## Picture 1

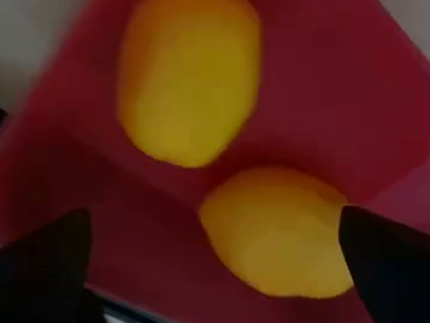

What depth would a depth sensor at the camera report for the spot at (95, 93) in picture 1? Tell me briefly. I'd estimate 159 mm.
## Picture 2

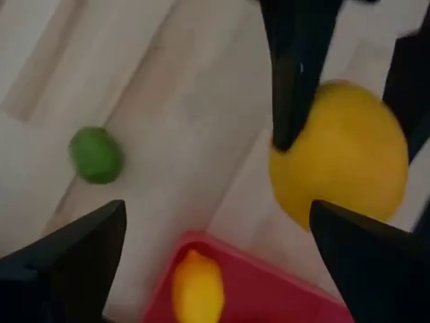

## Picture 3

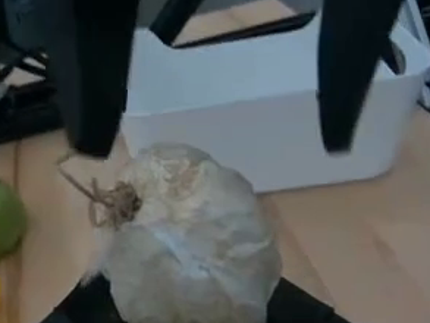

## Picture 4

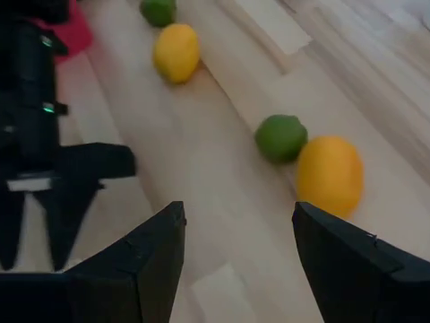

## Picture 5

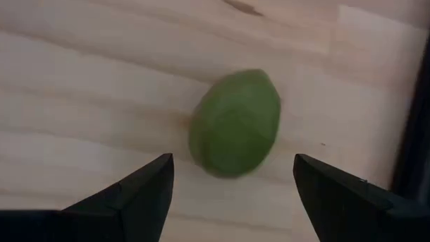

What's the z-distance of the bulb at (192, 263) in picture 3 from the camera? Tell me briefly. About 79 mm from the camera.
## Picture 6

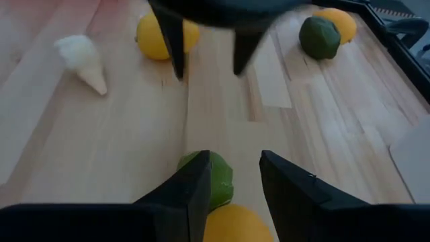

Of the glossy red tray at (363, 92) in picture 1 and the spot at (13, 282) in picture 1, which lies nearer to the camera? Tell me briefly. the spot at (13, 282) in picture 1
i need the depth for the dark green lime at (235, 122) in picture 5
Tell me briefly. Approximately 107 mm.
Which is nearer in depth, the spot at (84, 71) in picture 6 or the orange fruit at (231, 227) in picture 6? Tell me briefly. The orange fruit at (231, 227) in picture 6 is closer.
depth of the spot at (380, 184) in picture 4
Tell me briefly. It's roughly 279 mm from the lens.
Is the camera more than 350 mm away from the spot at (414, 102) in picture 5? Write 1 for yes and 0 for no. 0
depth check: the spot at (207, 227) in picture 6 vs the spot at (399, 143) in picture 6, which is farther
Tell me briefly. The spot at (399, 143) in picture 6 sits farther back.
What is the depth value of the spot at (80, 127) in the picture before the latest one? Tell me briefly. Around 134 mm.
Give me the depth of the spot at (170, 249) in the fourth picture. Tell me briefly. About 82 mm.
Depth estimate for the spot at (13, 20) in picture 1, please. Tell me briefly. 144 mm or so.
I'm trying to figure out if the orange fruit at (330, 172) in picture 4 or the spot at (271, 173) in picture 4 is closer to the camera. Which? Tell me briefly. Pretty sure it's the orange fruit at (330, 172) in picture 4.
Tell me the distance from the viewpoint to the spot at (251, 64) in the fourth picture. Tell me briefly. Around 369 mm.
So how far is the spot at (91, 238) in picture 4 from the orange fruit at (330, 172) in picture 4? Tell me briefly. Somewhere around 246 mm.
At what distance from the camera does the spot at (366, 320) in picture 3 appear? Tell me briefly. Maybe 258 mm.
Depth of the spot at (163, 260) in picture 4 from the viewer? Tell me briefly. The depth is 77 mm.
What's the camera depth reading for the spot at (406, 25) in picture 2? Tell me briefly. Roughly 330 mm from the viewpoint.
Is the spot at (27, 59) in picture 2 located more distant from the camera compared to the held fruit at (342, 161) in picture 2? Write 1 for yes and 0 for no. 1
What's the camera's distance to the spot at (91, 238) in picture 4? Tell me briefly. Somewhere near 308 mm.
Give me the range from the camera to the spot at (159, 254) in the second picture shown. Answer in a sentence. The camera is 286 mm from the spot at (159, 254) in the second picture shown.
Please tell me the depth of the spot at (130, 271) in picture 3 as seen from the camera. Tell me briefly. Around 79 mm.
